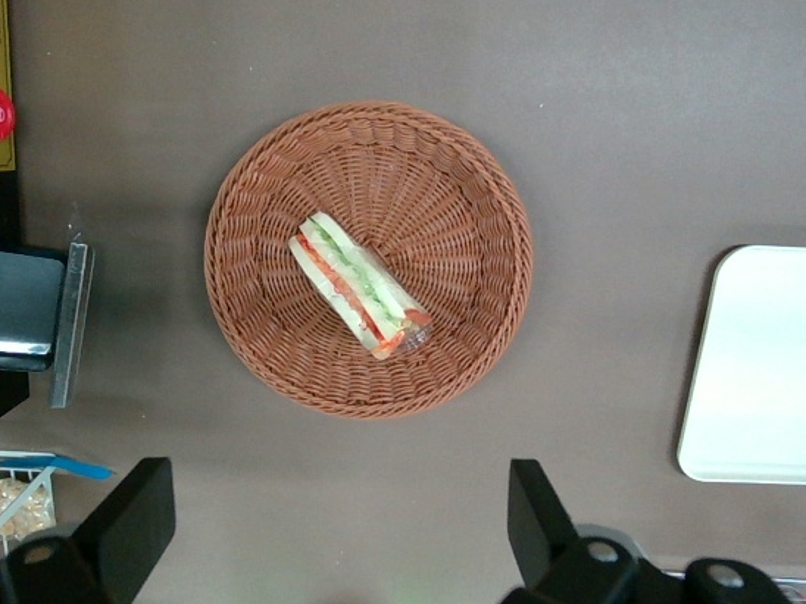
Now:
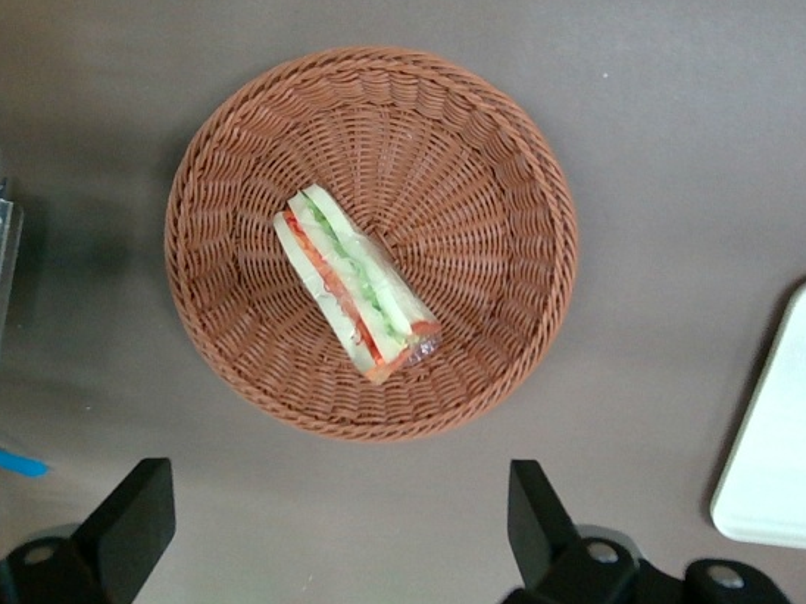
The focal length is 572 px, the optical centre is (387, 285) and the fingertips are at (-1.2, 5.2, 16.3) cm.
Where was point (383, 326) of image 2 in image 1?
[382, 314]
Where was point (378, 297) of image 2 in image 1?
[377, 292]
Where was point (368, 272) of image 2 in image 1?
[367, 274]
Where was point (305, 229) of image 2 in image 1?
[315, 247]
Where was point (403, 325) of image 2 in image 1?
[398, 311]
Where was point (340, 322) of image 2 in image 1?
[349, 314]
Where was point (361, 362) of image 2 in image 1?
[368, 342]
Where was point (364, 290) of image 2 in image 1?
[365, 288]
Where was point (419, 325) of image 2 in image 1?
[411, 312]
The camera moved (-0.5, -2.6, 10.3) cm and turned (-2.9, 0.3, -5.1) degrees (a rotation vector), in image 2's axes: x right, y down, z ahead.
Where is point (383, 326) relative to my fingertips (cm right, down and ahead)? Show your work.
Match in image 1: (382, 314)
Lens distortion: small
With the camera's turn undone = (382, 314) rotated by (2.9, -0.3, 5.1) degrees = (378, 284)
Disparity in y = 284 - 326 = -42 px
Pixels from centre = 284 - 285 = -1 px
Depth = (focal length × move down - pixels from centre × move ahead) / disparity = (572 × (-2.6) - (-1) × 10.3) / (-42) = (-1487.2 - (-10.3)) / (-42) = -1476.9 / (-42) = 35.2 cm
Right of the camera = (x - centre x) × depth / focal length = (383 - 387) × 35.2 / 572 = -0.2 cm
Down from the camera = (y - centre y) × depth / focal length = (326 - 285) × 35.2 / 572 = 2.5 cm
Offset = (right, down, depth) - fingertips = (-0.2, 2.5, 35.2) - (-1.2, 5.2, 16.3) = (1.0, -2.7, 18.9) cm
If I closed now, would that point be between the fingertips? no
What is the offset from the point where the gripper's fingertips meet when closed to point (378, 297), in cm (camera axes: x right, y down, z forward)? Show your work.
Match in image 1: (377, 292)
Lens distortion: small
With the camera's turn undone = (377, 292) rotated by (2.9, -0.3, 5.1) degrees = (375, 262)
Disparity in y = 262 - 297 = -35 px
Pixels from centre = 262 - 285 = -23 px
Depth = (focal length × move down - pixels from centre × move ahead) / disparity = (572 × (-2.6) - (-23) × 10.3) / (-35) = (-1487.2 - (-236.9)) / (-35) = -1250.3 / (-35) = 35.7 cm
Right of the camera = (x - centre x) × depth / focal length = (378 - 387) × 35.7 / 572 = -0.6 cm
Down from the camera = (y - centre y) × depth / focal length = (297 - 285) × 35.7 / 572 = 0.7 cm
Offset = (right, down, depth) - fingertips = (-0.6, 0.7, 35.7) - (-1.2, 5.2, 16.3) = (0.6, -4.5, 19.4) cm
If I closed now, would that point be between the fingertips? no
